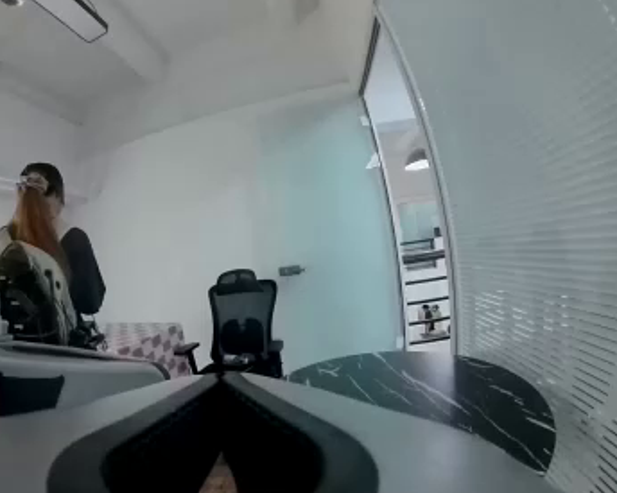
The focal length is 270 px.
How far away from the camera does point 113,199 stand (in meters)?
2.22

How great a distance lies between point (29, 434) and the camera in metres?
0.03

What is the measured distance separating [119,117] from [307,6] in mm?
2303

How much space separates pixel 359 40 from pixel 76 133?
314.6 cm

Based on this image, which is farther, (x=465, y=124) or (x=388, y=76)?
(x=388, y=76)

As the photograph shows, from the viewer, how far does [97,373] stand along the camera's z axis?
8.4cm

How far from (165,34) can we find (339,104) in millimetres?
1840

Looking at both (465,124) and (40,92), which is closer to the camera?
(465,124)

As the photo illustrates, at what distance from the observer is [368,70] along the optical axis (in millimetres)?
1825

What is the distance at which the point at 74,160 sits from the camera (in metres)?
2.23

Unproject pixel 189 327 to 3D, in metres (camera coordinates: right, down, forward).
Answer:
(-0.999, 0.715, 2.119)

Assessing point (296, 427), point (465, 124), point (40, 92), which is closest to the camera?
point (296, 427)

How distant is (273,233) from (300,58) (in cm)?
163.2

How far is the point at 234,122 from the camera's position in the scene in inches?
86.63

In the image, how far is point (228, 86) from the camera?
87.52 inches

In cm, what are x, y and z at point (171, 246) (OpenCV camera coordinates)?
(-119.7, 0.3, 216.6)

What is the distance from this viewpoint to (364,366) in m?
0.95

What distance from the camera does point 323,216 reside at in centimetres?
214.3

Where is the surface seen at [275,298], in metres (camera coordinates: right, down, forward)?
(-0.226, 0.369, 1.897)

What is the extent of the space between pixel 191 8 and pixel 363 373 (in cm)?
300.4

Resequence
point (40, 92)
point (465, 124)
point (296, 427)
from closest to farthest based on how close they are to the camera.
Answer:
point (296, 427)
point (465, 124)
point (40, 92)

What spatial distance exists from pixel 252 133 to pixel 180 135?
71.5 centimetres
